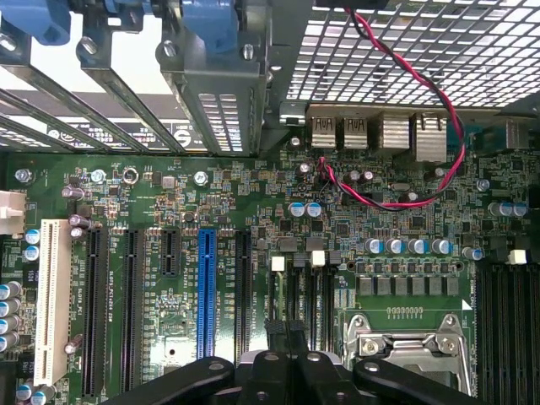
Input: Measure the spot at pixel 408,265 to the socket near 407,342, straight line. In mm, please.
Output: approx 45 mm
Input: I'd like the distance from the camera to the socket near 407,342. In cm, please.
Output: Approximately 19.1 cm.
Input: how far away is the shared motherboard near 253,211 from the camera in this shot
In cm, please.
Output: 19.5 cm, roughly.
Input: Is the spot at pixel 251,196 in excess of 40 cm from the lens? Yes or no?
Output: No
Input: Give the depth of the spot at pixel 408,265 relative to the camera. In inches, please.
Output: It's about 7.8 in away.
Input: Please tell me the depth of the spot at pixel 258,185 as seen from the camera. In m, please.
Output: Maybe 0.197 m.
